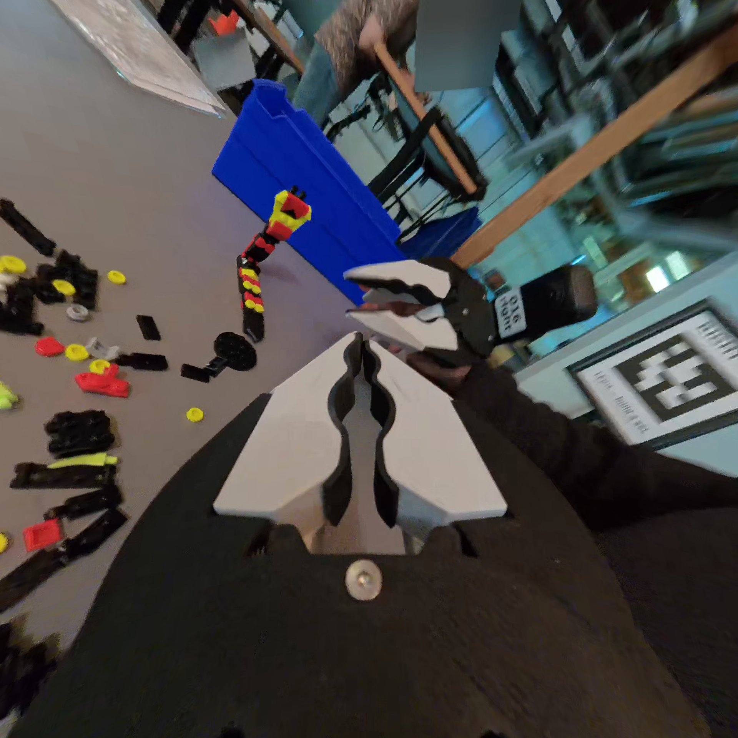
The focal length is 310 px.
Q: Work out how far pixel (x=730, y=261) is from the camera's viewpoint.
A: approximately 227.8 cm
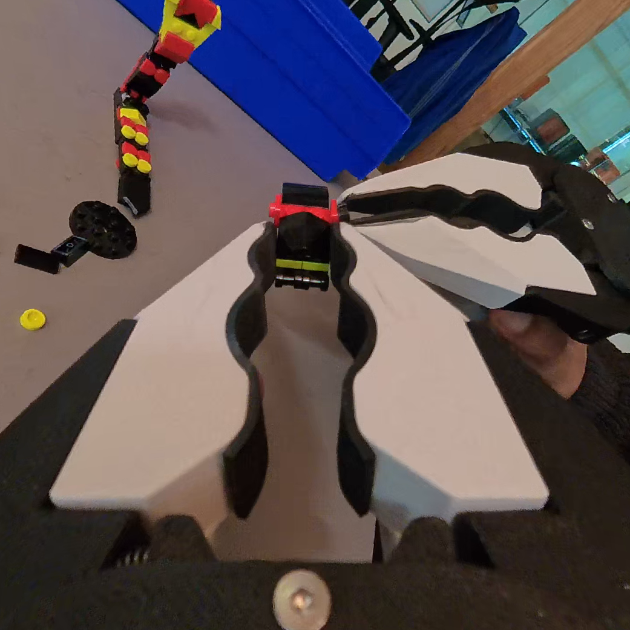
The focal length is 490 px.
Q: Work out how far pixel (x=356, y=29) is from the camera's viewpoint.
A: approximately 54.3 cm
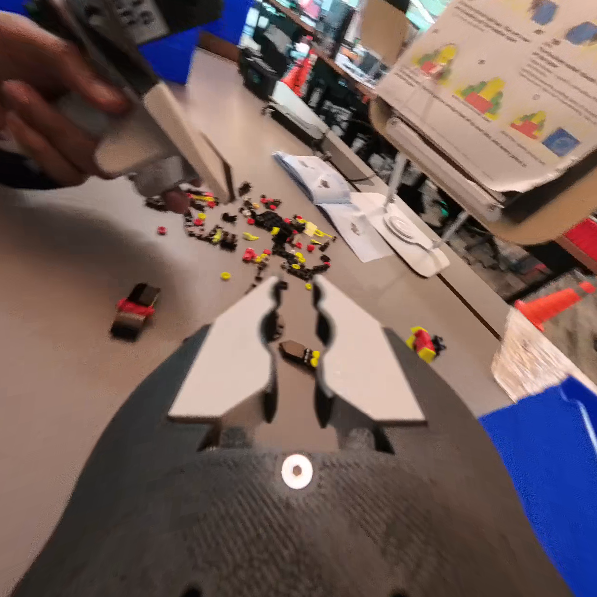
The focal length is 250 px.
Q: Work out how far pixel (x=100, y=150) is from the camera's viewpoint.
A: approximately 14.3 cm
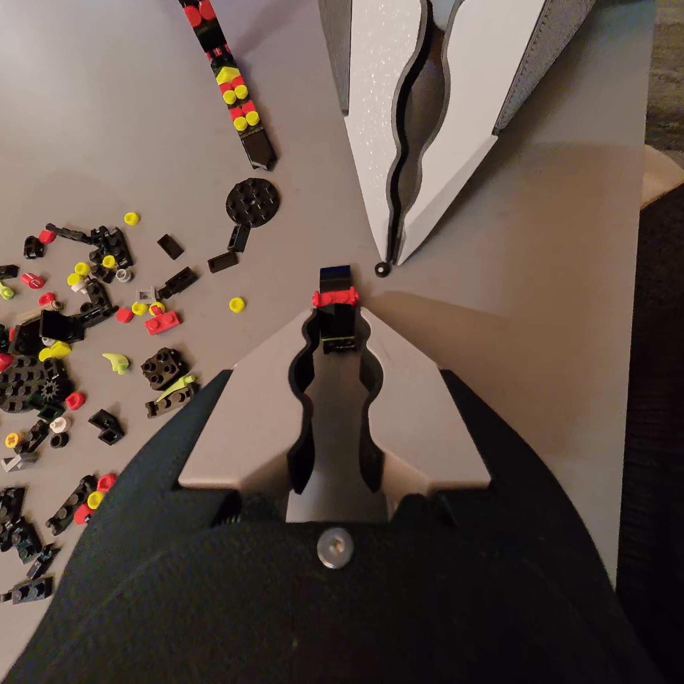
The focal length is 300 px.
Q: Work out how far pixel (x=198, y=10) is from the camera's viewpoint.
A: approximately 17.4 cm
